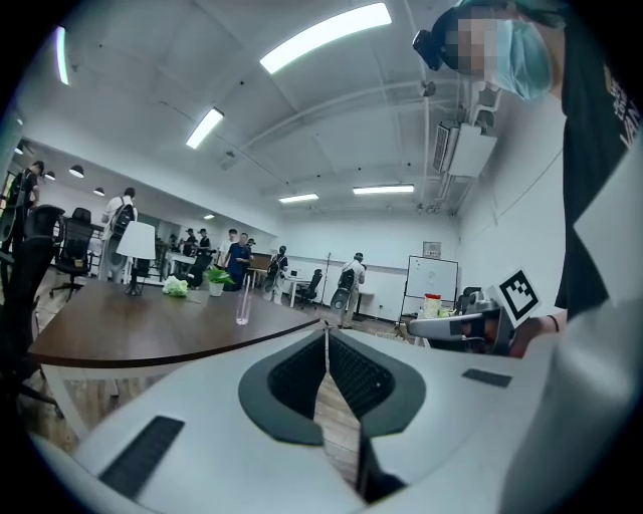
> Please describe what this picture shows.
A wide-angle view shows a bright indoor room with a brown table holding a lamp and a plant, several people standing in the background, and a masked person close by on the right.
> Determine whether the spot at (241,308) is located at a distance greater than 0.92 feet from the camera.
yes
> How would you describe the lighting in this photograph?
The room is brightly lit by white ceiling lights.
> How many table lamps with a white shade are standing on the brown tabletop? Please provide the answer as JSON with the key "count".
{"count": 1}
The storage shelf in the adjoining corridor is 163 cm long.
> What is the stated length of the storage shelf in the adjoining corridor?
It is 163 cm.
